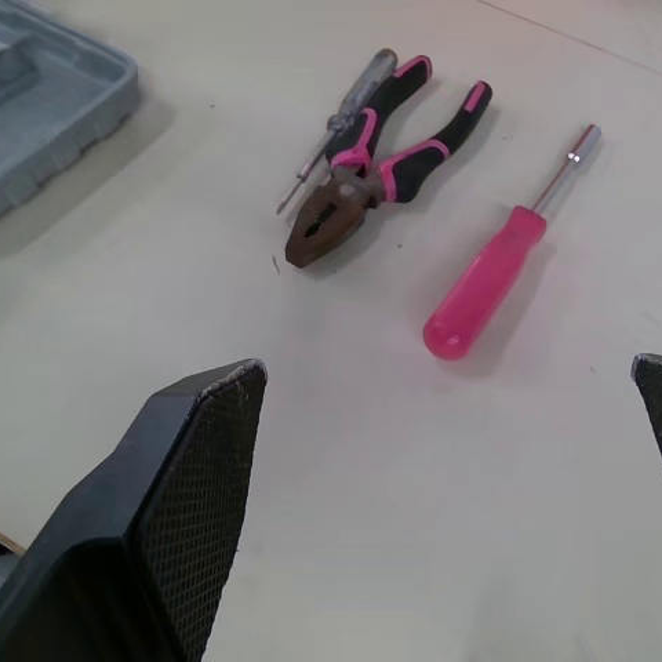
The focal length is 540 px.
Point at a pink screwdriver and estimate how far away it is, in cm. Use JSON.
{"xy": [462, 316], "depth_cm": 21.5}
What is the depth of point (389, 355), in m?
0.222
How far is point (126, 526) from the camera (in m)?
0.056
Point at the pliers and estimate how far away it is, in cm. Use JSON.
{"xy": [357, 186], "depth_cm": 24.6}
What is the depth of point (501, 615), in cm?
17.4
